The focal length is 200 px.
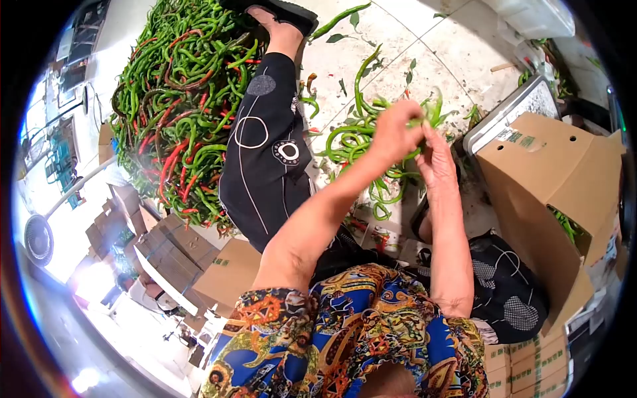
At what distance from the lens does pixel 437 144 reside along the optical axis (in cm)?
30.0

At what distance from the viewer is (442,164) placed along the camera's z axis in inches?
11.78

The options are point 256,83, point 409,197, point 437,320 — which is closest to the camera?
point 437,320

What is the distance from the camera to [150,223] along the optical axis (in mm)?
1110

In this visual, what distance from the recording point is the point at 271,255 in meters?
0.279

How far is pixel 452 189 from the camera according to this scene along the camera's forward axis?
0.976 ft

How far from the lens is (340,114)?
1.594 feet

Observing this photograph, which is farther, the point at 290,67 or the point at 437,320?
the point at 290,67

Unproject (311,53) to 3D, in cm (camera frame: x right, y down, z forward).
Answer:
(-3.4, -37.0, 41.2)

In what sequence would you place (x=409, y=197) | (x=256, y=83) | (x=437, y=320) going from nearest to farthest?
1. (x=437, y=320)
2. (x=256, y=83)
3. (x=409, y=197)

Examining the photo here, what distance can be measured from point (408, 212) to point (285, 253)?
418 mm

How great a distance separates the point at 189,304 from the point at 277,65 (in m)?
1.084

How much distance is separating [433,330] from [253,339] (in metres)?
0.220

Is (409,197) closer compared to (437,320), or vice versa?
(437,320)

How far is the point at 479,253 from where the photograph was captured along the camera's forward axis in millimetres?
312

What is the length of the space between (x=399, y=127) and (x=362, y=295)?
0.256 m

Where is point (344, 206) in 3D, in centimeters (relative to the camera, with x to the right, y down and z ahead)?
(3.1, 0.9, 31.7)

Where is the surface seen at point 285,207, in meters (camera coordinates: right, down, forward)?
(-0.067, 0.011, 0.340)

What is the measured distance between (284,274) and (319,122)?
40.3 cm

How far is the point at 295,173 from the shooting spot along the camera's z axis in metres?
0.376

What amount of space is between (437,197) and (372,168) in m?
0.128

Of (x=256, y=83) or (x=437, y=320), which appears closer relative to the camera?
(x=437, y=320)

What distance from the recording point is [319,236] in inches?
12.23
